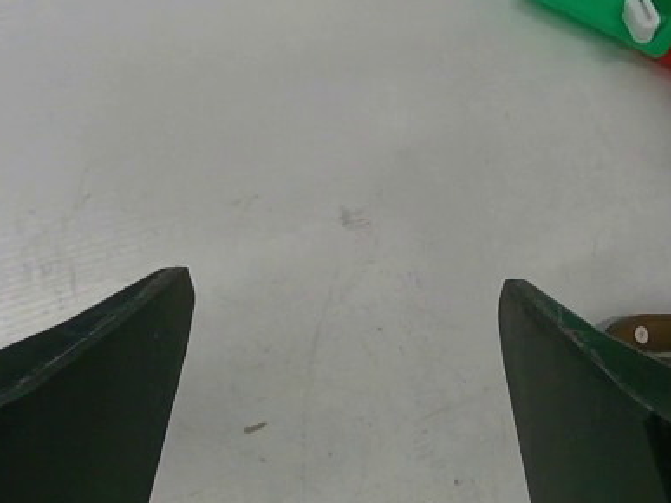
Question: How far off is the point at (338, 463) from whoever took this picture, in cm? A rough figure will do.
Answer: Maybe 38 centimeters.

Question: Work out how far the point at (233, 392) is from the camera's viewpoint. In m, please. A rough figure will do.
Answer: Looks like 0.37 meters.

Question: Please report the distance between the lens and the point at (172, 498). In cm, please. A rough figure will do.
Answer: Depth: 35 centimeters.

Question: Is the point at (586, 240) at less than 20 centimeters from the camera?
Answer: No.

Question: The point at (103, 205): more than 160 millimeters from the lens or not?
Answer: Yes.

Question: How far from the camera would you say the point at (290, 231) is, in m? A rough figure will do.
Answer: I'd estimate 0.39 meters.

